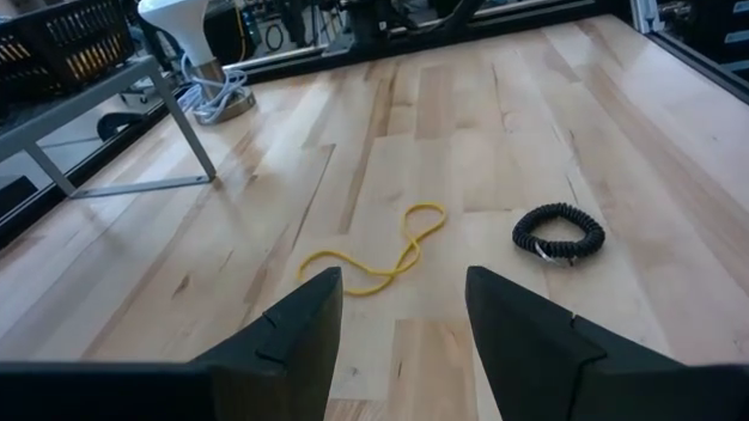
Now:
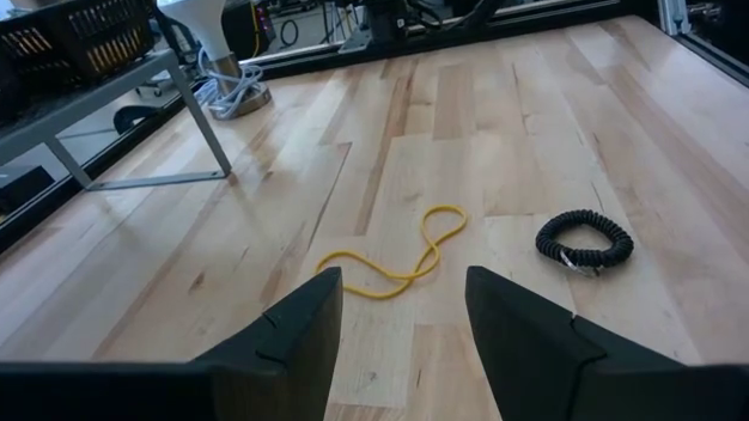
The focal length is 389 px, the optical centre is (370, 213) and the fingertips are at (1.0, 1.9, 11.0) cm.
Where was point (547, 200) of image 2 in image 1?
[524, 195]
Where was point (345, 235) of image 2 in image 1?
[328, 234]
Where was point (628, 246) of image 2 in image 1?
[600, 237]
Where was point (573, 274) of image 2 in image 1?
[547, 265]
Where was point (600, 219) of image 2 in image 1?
[574, 212]
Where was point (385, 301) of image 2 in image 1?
[368, 298]
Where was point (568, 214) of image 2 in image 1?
[544, 208]
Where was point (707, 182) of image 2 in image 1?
[676, 174]
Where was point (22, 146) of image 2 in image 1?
[1, 153]
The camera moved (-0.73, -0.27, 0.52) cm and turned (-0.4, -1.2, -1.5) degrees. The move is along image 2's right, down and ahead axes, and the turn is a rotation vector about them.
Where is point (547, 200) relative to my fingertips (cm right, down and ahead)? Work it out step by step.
Match in image 1: (524, 195)
Lens distortion: small
With the camera's turn undone = (524, 195) rotated by (0.4, 1.2, 1.5) degrees = (534, 196)
Parallax in x = 534 - 547 = -13 px
Pixels from centre = 534 - 370 = 164 px
Depth = (focal length * move right - pixels from centre * move ahead) / parallax = (389 * (-0.73) - 164 * 0.52) / (-13) = (-283.97 - 85.28) / (-13) = -369.25 / (-13) = 28.4 cm
Right of the camera = (x - centre x) * depth / focal length = (547 - 370) * 28.4 / 389 = 12.9 cm
Down from the camera = (y - centre y) * depth / focal length = (200 - 213) * 28.4 / 389 = -0.9 cm
From the fingertips = (right, down, depth) - fingertips = (12.9, -0.9, 28.4) - (1.0, 1.9, 11.0) = (11.9, -2.8, 17.4) cm
If I closed now, would that point be between the fingertips? no
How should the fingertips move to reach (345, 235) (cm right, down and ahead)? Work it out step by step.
Match in image 1: (328, 234)
Lens distortion: small
With the camera's turn undone = (328, 234) rotated by (0.4, 1.2, 1.5) degrees = (336, 230)
Parallax in x = 336 - 345 = -9 px, too small to triangulate
Depth by eye ≈ 30.5 cm
Right of the camera = (x - centre x) * depth / focal length = (345 - 370) * 30.5 / 389 = -2.0 cm
Down from the camera = (y - centre y) * depth / focal length = (235 - 213) * 30.5 / 389 = 1.7 cm
From the fingertips = (right, down, depth) - fingertips = (-2.0, 1.7, 30.5) - (1.0, 1.9, 11.0) = (-3.0, -0.2, 19.5) cm
If I closed now, would that point be between the fingertips? no
